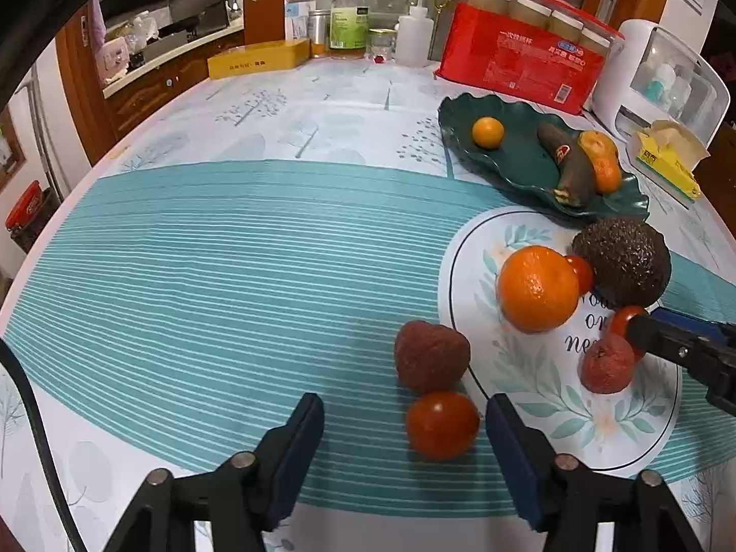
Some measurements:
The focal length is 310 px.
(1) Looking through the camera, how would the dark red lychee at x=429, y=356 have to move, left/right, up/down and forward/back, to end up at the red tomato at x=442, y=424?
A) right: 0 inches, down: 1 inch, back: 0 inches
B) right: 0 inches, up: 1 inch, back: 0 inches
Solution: A
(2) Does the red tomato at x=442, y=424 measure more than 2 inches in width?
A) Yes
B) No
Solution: B
